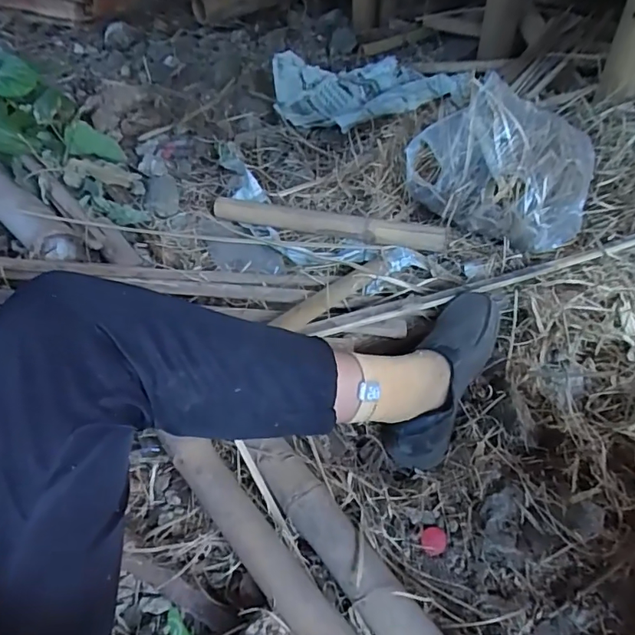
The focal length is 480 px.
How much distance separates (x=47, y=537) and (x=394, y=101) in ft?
3.628

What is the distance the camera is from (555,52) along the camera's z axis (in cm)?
127.6

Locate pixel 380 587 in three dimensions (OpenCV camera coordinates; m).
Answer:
(0.063, 0.268, 0.480)

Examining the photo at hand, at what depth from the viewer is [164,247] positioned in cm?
83.9

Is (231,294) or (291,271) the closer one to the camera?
(231,294)

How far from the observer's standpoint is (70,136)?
91.9cm

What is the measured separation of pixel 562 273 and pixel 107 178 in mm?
834

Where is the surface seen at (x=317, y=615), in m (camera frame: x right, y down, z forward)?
(0.000, 0.296, 0.481)

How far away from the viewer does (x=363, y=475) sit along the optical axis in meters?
0.609

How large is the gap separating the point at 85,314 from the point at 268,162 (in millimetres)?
847

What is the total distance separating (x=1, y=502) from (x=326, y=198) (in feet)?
2.586

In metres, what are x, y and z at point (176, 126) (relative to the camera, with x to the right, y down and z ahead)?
(-0.353, -0.477, 1.207)

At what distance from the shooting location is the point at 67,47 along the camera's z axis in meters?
1.610

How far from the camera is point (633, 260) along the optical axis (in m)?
0.775

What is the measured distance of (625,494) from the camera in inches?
22.98

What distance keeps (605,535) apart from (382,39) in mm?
1513

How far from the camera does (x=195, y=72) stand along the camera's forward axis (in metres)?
1.451

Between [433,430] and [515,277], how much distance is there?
30.5cm

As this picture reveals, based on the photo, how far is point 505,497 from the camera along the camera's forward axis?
0.588m

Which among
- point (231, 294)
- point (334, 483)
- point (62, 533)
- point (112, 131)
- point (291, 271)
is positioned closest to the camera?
point (62, 533)

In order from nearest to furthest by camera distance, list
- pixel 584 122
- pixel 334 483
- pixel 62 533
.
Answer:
pixel 62 533, pixel 334 483, pixel 584 122

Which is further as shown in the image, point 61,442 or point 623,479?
point 623,479

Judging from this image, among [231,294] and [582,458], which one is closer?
[582,458]
